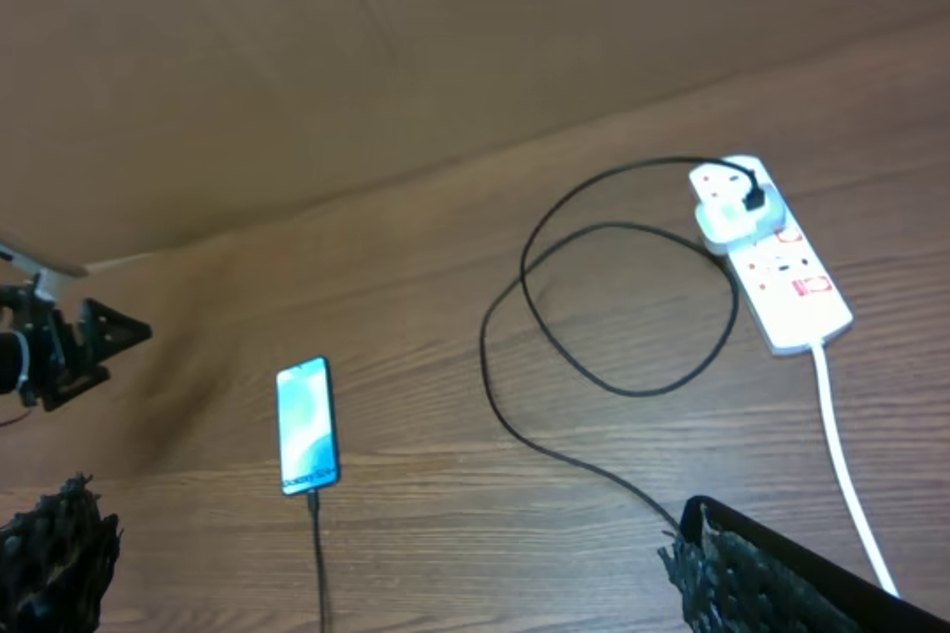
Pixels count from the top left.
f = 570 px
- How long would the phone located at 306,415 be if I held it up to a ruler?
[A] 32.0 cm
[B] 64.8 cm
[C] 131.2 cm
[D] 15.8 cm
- D
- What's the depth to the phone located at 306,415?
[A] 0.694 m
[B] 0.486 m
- A
